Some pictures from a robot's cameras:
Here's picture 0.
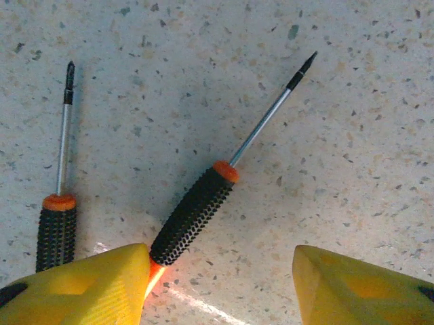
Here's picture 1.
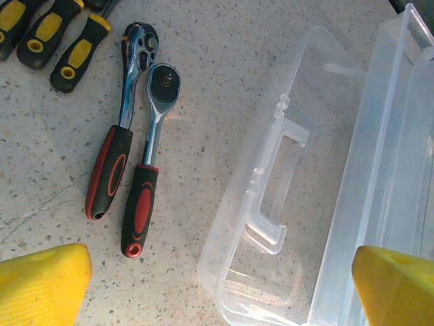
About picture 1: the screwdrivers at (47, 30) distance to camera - 167 millimetres
